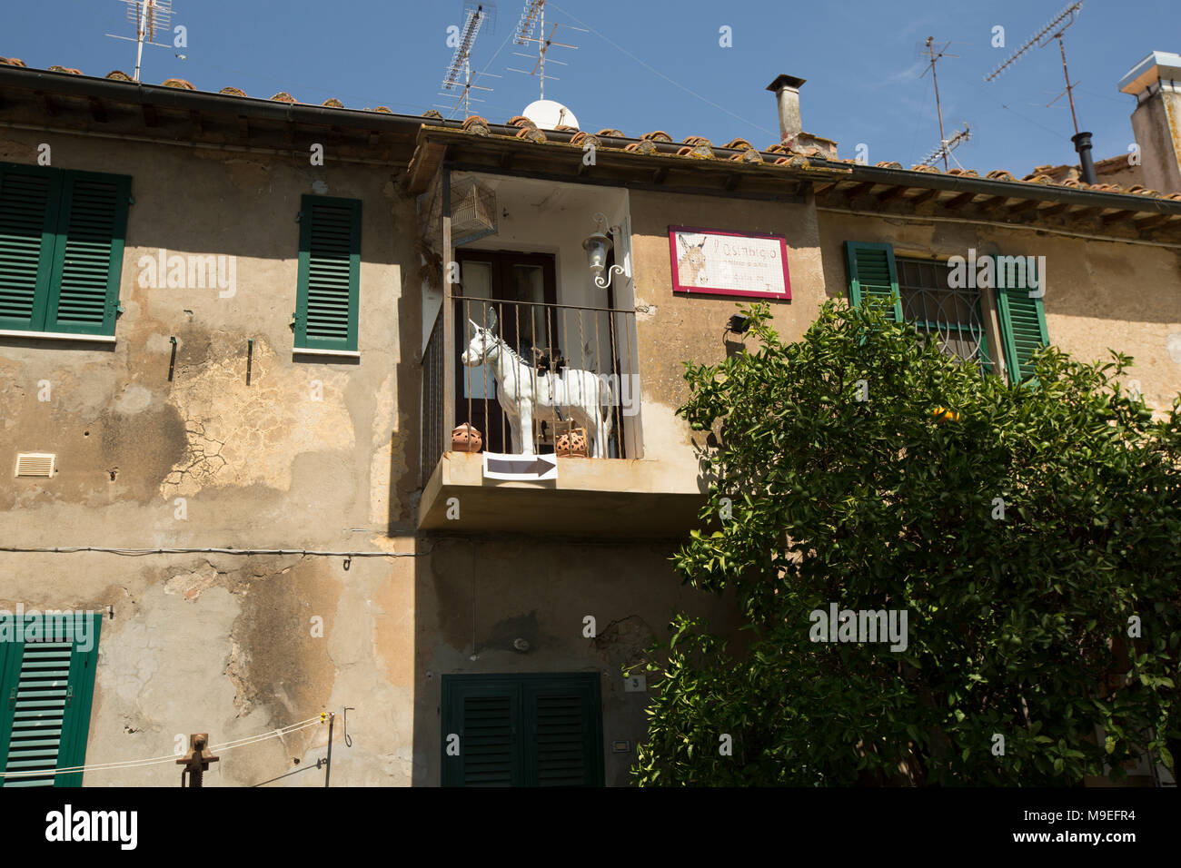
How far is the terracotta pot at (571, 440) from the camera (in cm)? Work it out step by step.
Opposite edges: (555, 444), (587, 444)
Physical size ≈ 25.5 cm
Apparent size = 587 - 555 = 32 px
Focal length ≈ 1060 px
Distance = focal length × physical size / apparent size = 1060 × 25.5 / 32 = 844.7 cm
